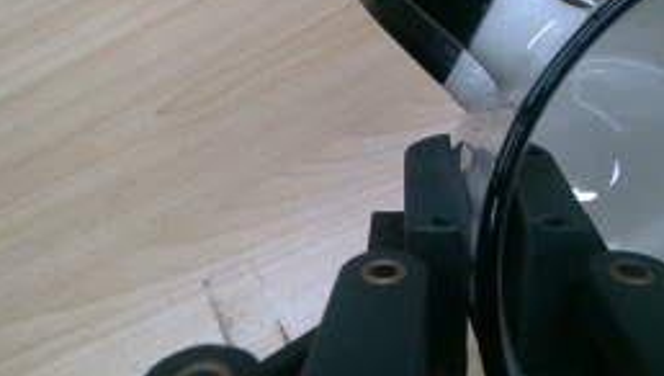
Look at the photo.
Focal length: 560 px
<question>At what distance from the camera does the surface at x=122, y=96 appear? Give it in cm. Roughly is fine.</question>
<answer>Its depth is about 27 cm.</answer>
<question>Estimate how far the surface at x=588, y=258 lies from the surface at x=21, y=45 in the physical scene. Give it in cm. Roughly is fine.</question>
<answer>Around 29 cm.</answer>
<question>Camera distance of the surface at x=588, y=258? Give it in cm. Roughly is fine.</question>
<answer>The camera is 7 cm from the surface at x=588, y=258.</answer>
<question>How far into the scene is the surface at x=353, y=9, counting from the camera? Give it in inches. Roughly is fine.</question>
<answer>Its depth is about 10 in.</answer>
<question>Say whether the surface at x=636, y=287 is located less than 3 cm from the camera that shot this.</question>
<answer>nope</answer>
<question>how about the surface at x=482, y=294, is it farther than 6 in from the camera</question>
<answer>nope</answer>
